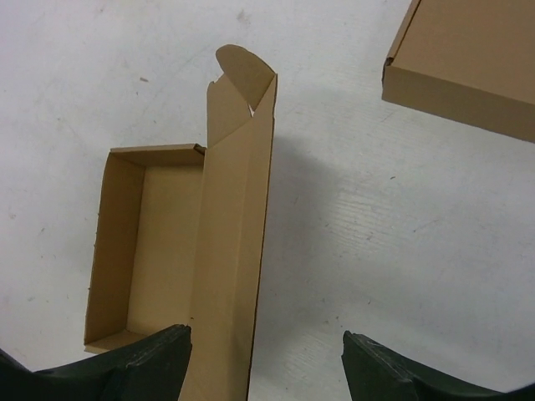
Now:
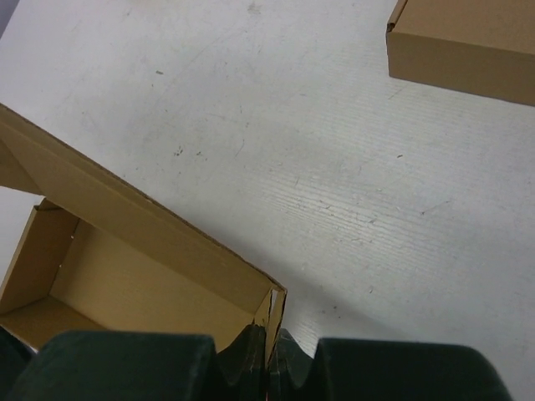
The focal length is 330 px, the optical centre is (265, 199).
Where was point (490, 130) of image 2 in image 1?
[472, 156]
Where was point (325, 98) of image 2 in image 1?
[321, 118]
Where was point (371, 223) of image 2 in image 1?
[368, 240]
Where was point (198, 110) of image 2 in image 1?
[190, 123]
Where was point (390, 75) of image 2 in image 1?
[383, 98]
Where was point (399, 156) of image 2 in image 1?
[392, 177]
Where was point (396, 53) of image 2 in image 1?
[392, 82]
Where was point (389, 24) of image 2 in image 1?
[388, 58]
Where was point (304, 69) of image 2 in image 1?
[299, 87]
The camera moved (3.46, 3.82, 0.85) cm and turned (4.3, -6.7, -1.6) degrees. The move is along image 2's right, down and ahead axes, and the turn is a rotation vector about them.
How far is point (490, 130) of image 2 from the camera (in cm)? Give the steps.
Same point in image 1: (472, 156)
Lens distortion: small
Without the rotation = (472, 156) rotated by (-4.3, 6.7, 1.6) degrees = (530, 185)
Disparity in y = 185 - 130 = 55 px
Pixels from centre = 185 - 199 = -14 px
Depth = (focal length * move down - pixels from centre * move ahead) / disparity = (330 * 3.82 - (-14) * 0.85) / 55 = (1260.6 - (-11.9)) / 55 = 1272.5 / 55 = 23.1 cm
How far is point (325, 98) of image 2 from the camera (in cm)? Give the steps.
Same point in image 1: (321, 118)
Lens distortion: small
Without the rotation = (321, 118) rotated by (-4.3, 6.7, 1.6) degrees = (362, 144)
Disparity in y = 144 - 98 = 46 px
Pixels from centre = 144 - 199 = -55 px
Depth = (focal length * move down - pixels from centre * move ahead) / disparity = (330 * 3.82 - (-55) * 0.85) / 46 = (1260.6 - (-46.75)) / 46 = 1307.35 / 46 = 28.4 cm
